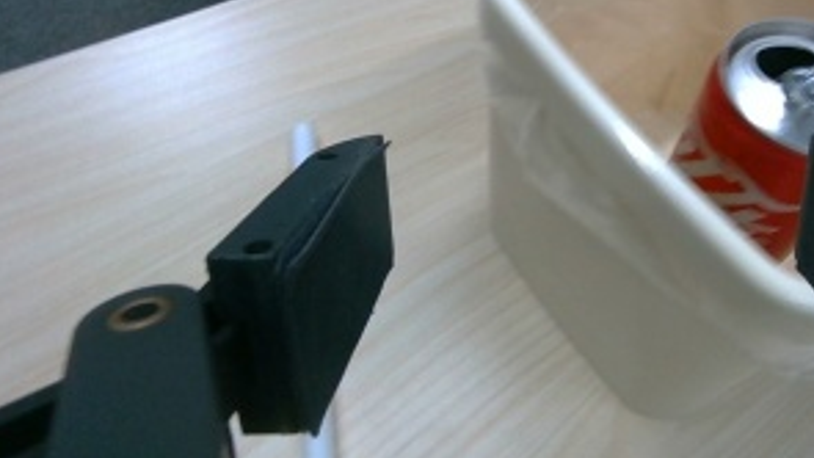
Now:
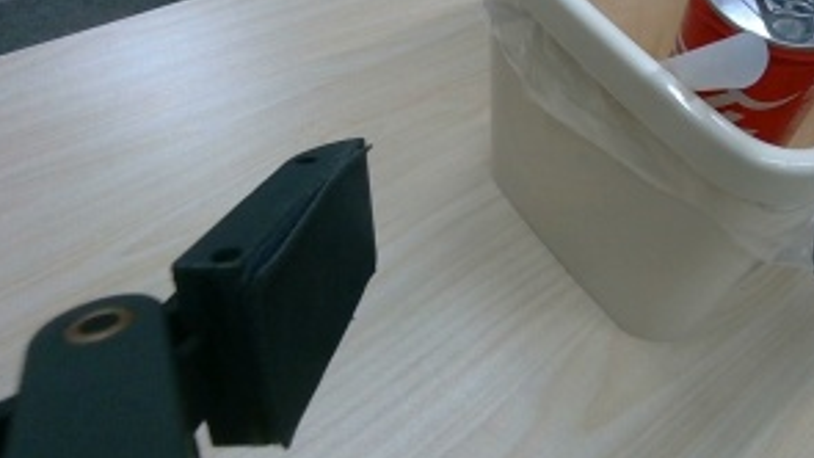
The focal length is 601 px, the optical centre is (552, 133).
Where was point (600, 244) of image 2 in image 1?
[605, 323]
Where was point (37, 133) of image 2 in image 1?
[4, 177]
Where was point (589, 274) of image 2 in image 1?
[592, 346]
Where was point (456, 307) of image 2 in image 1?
[450, 379]
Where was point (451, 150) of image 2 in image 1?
[447, 197]
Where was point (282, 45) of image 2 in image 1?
[270, 75]
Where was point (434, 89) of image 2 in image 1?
[430, 126]
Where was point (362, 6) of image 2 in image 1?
[356, 30]
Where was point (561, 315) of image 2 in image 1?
[561, 388]
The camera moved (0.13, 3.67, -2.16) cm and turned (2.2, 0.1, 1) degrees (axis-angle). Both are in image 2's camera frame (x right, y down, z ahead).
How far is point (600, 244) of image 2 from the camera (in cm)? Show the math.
In image 1: (605, 323)
Lens distortion: small
Without the rotation = (605, 323) rotated by (-2.2, -0.1, -1) degrees = (608, 348)
Parallax in y = 348 - 244 = 104 px
Pixels from centre = 348 - 133 = 215 px
Depth = (focal length * move down - pixels from centre * move ahead) / parallax = (601 * 3.67 - 215 * (-2.16)) / 104 = (2205.67 - (-464.4)) / 104 = 2670.07 / 104 = 25.7 cm
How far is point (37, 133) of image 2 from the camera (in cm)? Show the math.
In image 1: (4, 177)
Lens distortion: small
Without the rotation = (4, 177) rotated by (-2.2, -0.1, -1) degrees = (1, 210)
Parallax in y = 210 - 133 = 77 px
Pixels from centre = 210 - 133 = 77 px
Depth = (focal length * move down - pixels from centre * move ahead) / parallax = (601 * 3.67 - 77 * (-2.16)) / 77 = (2205.67 - (-166.32)) / 77 = 2371.99 / 77 = 30.8 cm
